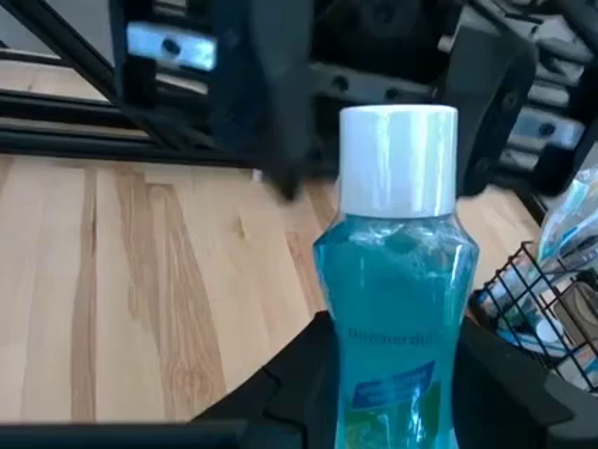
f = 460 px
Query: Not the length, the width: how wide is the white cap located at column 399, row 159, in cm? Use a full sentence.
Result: From the image, the width of the white cap located at column 399, row 159 is estimated at 2.3 cm.
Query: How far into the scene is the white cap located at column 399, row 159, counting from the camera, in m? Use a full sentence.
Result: The camera is separated from the white cap located at column 399, row 159 by 0.087 m.
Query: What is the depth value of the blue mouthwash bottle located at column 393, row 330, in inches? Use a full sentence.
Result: The z-distance from the camera to the blue mouthwash bottle located at column 393, row 330 is 3.5 in.
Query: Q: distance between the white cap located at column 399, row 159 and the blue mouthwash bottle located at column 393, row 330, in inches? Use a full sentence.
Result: A string stretched from the white cap located at column 399, row 159 to the blue mouthwash bottle located at column 393, row 330 would measure 1.3 in.
